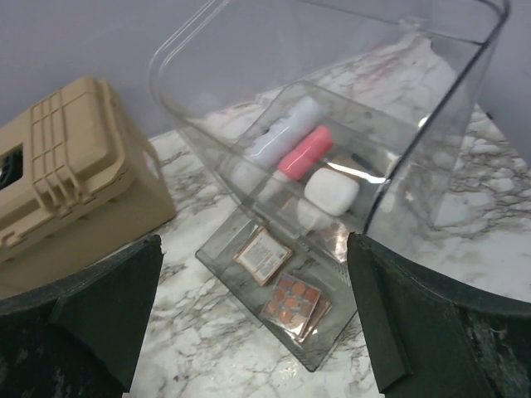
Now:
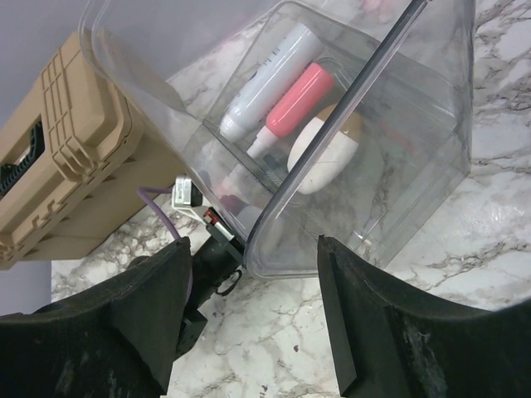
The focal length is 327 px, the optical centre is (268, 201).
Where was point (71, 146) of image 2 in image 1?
[61, 174]
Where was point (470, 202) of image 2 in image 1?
[430, 261]
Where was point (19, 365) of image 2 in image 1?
on the gripper
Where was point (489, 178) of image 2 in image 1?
[442, 241]
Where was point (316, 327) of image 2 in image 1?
[295, 385]
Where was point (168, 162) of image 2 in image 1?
[147, 211]
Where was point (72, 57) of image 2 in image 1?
[75, 97]
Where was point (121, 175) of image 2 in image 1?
[96, 216]
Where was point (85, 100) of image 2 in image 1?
[87, 135]
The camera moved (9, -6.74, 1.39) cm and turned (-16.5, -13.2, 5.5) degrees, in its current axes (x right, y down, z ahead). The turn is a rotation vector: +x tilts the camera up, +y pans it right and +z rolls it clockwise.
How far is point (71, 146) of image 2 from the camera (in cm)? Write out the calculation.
Match in image 1: (61, 174)
Lens distortion: small
With the camera's turn undone = (61, 174) rotated by (16.5, 13.2, -5.5) degrees = (141, 99)
Parallax in x = 141 − 71 = 70 px
Pixels from centre = 141 − 268 = -127 px
Depth = (focal length × move right − pixels from centre × move ahead) ÷ parallax = (327 × 9 − (-127) × 1.39) ÷ 70 = (2943 − (-176.53)) ÷ 70 = 3119.53 ÷ 70 = 44.6 cm
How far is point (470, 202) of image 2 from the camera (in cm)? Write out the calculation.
Match in image 1: (430, 261)
Lens distortion: small
With the camera's turn undone = (430, 261) rotated by (16.5, 13.2, -5.5) degrees = (538, 145)
Parallax in x = 538 − 470 = 68 px
Pixels from centre = 538 − 268 = 270 px
Depth = (focal length × move right − pixels from centre × move ahead) ÷ parallax = (327 × 9 − 270 × 1.39) ÷ 68 = (2943 − 375.3) ÷ 68 = 2567.7 ÷ 68 = 37.8 cm
